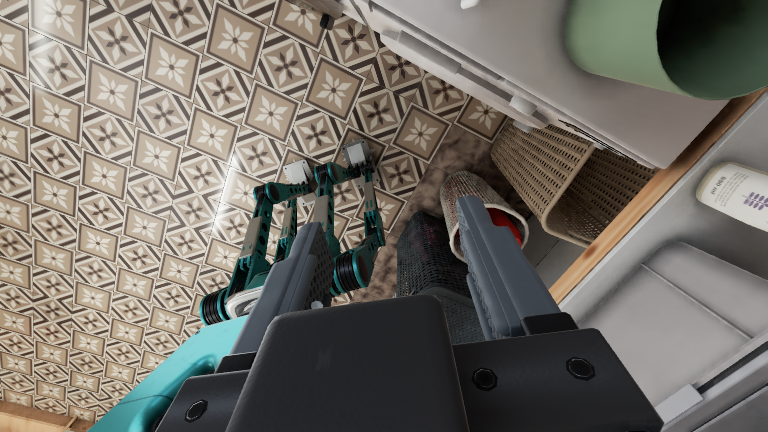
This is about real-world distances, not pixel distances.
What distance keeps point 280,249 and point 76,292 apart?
1483 mm

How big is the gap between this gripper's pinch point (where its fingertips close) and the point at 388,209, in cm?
137.4

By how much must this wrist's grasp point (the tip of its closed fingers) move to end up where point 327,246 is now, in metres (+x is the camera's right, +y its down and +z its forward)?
(-0.032, 0.007, 0.001)

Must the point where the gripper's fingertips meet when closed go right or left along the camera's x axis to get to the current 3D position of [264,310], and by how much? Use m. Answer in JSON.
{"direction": "left", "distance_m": 0.044}

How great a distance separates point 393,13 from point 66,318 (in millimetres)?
2480

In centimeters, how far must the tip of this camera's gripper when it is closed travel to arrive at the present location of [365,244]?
71.0

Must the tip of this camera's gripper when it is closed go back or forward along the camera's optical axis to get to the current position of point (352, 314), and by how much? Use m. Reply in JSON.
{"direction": "back", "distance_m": 0.104}

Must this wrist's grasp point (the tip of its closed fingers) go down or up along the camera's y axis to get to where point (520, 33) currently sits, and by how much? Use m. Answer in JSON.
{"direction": "up", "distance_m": 0.270}

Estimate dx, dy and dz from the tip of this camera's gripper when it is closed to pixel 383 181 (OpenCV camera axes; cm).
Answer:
(-0.6, -16.7, 130.8)

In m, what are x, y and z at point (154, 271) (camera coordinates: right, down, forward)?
(-1.221, 0.295, 1.699)

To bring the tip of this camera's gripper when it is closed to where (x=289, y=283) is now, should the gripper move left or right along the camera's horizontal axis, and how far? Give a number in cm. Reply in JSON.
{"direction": "left", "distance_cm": 3.9}

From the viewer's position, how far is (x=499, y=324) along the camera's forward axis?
0.281ft

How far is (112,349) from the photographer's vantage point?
6.466ft

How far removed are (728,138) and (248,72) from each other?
1389 millimetres

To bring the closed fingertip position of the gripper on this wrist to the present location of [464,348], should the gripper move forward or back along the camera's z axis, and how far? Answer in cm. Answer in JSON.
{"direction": "back", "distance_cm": 8.9}

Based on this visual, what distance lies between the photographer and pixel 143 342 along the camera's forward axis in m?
1.94

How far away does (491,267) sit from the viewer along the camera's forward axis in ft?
0.34

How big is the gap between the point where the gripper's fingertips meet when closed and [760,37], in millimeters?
487

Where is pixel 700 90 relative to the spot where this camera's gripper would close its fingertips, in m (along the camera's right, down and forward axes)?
(0.341, -0.146, 0.191)

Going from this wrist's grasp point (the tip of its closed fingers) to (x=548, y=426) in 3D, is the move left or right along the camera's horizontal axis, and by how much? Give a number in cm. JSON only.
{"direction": "right", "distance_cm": 2.3}
